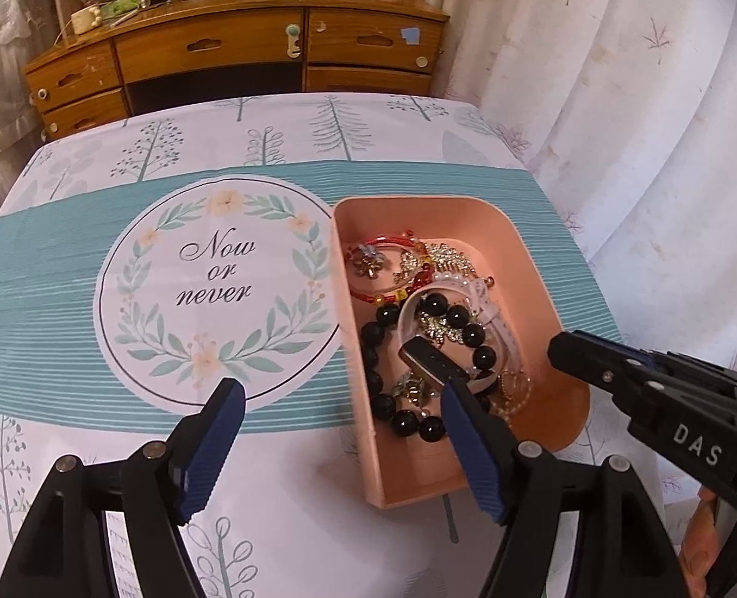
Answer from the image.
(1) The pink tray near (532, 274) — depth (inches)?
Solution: Maybe 8.0 inches.
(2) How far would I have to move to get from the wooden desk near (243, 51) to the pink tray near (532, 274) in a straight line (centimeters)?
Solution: ~80.5 centimeters
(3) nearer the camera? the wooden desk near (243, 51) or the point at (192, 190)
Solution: The point at (192, 190) is closer to the camera.
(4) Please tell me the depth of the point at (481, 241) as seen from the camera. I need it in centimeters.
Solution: It's 25.1 centimeters away.
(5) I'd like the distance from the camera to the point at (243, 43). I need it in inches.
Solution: Close to 22.7 inches.
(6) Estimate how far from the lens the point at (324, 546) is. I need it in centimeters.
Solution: About 14.2 centimeters from the camera.
